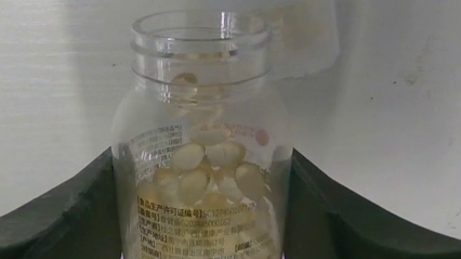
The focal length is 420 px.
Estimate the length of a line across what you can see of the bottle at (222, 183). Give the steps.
Physical span ≈ 4.7 cm
Endpoints: (117, 183), (288, 183)
Span in pixels = 288 - 117 = 171 px
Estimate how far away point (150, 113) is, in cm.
10.7
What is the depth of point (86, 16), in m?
0.15
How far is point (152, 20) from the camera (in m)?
0.15
